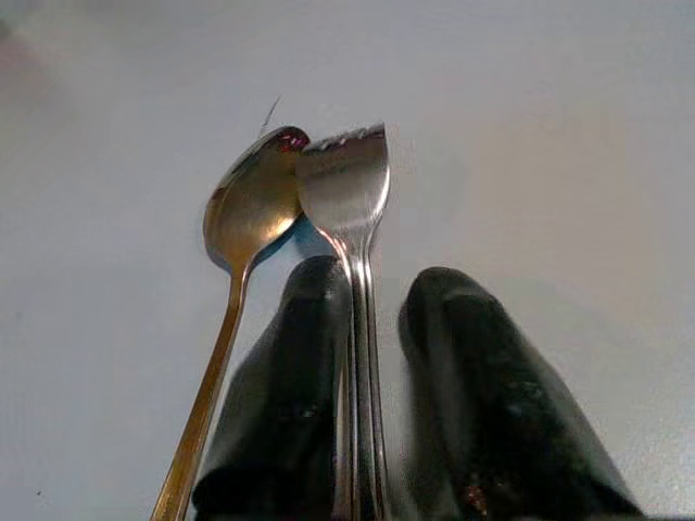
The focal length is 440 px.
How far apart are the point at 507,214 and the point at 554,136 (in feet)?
0.10

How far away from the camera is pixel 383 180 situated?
119mm

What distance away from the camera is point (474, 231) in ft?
0.39

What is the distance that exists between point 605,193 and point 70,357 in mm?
160

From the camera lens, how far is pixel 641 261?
0.10m

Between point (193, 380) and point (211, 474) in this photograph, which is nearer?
point (211, 474)

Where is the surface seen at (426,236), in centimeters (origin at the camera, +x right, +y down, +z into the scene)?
(2.2, -0.5, 12.2)

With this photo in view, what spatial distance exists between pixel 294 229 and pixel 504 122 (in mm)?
74

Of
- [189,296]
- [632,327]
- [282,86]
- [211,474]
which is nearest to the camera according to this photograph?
[211,474]

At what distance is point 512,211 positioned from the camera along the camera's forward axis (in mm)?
120

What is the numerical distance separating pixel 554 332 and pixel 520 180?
0.151ft

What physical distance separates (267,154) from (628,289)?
108mm

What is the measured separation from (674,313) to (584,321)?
0.02 metres

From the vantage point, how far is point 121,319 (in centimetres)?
13.5

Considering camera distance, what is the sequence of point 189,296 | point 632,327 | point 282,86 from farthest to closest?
point 282,86 → point 189,296 → point 632,327

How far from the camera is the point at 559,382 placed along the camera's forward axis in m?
0.07

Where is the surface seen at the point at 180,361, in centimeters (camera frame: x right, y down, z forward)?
(-4.6, 2.9, 11.9)

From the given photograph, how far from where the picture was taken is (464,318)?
0.243ft

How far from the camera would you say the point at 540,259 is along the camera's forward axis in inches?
4.35

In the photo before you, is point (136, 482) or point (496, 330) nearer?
point (496, 330)

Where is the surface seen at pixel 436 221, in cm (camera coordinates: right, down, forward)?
(2.5, -0.9, 12.4)

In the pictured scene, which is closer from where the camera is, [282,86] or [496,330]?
[496,330]

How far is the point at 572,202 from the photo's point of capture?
4.61 inches
